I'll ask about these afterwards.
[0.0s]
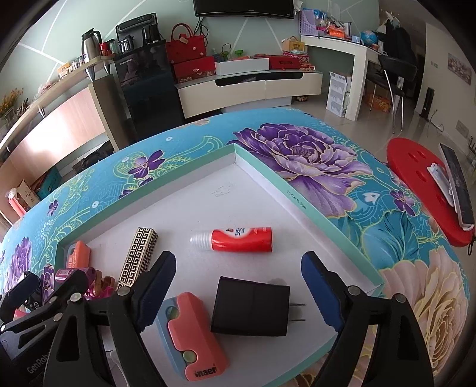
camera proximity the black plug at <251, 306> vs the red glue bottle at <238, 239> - The black plug.
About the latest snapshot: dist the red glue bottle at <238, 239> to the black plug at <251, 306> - 5.8 cm.
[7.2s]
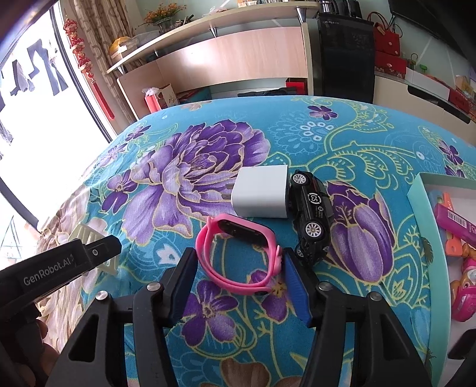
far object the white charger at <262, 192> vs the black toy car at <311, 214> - The white charger.
